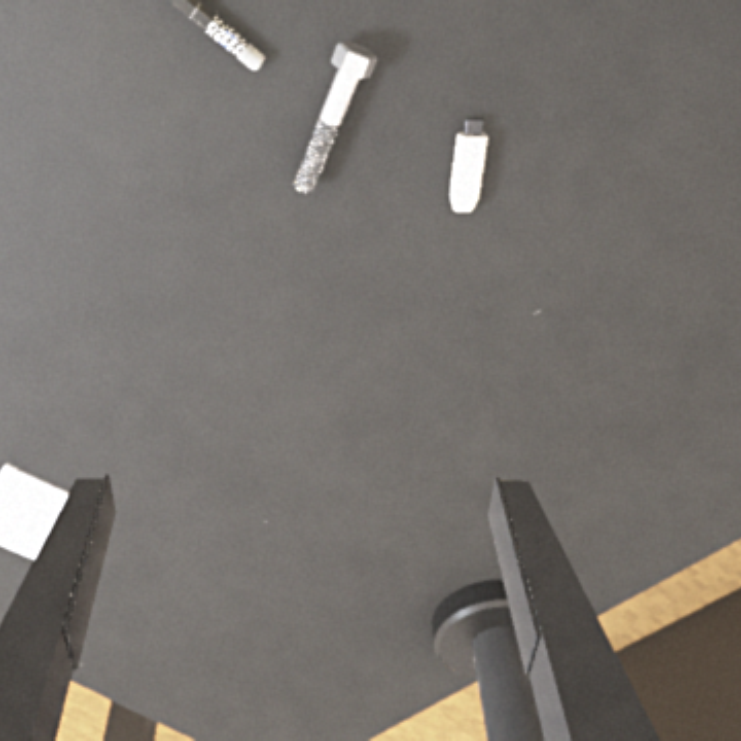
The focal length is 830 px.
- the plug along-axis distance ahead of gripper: 26 cm.
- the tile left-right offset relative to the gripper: Left 18 cm.
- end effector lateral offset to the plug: Right 7 cm.
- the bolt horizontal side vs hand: Right.
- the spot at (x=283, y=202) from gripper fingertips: 28 cm.
